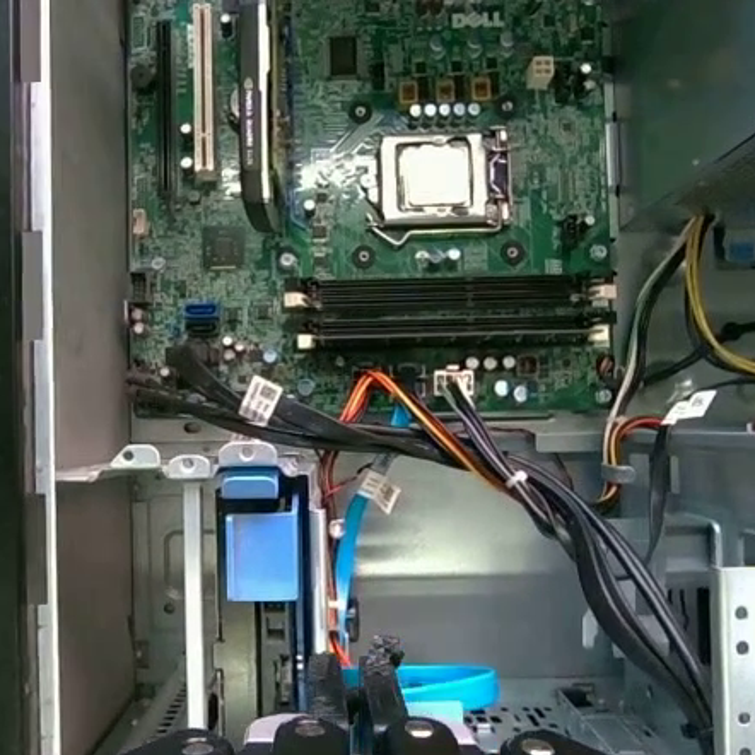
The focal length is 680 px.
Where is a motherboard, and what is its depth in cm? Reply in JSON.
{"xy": [368, 183], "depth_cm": 34.2}
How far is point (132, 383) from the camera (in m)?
0.319
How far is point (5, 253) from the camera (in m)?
0.189
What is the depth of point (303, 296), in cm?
32.6
